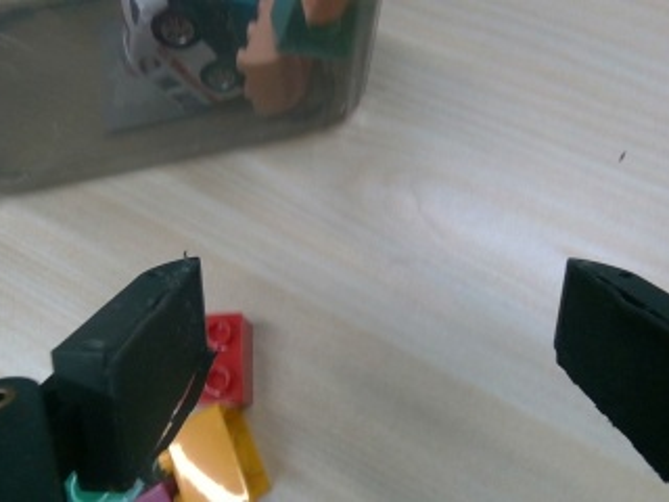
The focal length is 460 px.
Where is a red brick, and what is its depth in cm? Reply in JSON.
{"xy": [226, 356], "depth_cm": 16.0}
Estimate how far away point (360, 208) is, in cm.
20.1
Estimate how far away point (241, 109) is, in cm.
21.6
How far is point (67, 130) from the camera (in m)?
0.22
